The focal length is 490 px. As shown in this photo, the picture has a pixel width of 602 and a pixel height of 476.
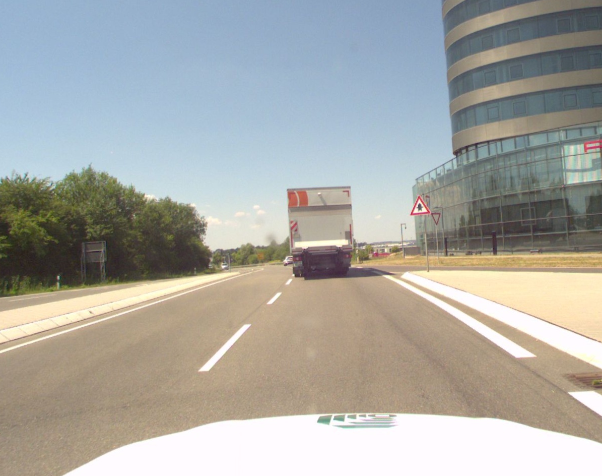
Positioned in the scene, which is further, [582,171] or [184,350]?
[582,171]

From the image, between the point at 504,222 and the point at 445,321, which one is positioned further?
the point at 504,222

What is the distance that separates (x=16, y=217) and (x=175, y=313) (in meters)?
35.1

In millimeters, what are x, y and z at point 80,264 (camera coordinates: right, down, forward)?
(-23643, 2769, 56266)

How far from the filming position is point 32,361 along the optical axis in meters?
7.14

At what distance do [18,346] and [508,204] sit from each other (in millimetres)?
36794

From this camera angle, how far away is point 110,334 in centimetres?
925

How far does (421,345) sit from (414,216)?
1196 centimetres

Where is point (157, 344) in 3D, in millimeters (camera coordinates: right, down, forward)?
(-2132, 1597, 7757)

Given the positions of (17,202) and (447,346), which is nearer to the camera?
(447,346)

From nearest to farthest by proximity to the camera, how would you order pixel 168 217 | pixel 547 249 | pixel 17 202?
pixel 547 249 → pixel 17 202 → pixel 168 217

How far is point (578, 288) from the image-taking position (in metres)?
10.9

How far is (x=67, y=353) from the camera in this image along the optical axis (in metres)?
7.54

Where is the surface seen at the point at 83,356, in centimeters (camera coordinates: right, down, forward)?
(-300, 164, 727)

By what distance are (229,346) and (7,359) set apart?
313 centimetres

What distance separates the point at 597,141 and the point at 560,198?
462 centimetres

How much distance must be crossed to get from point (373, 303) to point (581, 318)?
4.75m

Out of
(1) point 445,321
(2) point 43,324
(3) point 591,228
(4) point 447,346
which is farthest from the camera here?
(3) point 591,228

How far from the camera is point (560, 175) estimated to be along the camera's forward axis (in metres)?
34.2

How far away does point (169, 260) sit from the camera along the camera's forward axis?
75756 mm

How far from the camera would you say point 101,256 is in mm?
46747

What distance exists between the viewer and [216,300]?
14.3 meters

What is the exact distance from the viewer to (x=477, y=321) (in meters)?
7.89
